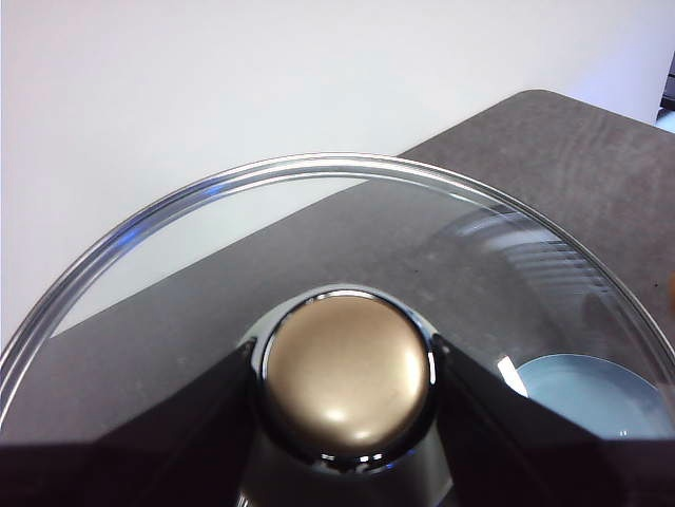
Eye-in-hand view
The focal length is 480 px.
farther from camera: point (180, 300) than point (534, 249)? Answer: yes
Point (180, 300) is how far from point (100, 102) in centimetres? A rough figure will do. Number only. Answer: 32
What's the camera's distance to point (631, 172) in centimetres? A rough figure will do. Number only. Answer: 87
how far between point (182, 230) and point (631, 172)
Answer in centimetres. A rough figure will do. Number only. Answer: 80
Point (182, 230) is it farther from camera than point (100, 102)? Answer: yes
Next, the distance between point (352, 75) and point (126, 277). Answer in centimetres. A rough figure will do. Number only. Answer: 52
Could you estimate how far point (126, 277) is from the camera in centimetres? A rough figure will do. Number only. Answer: 80
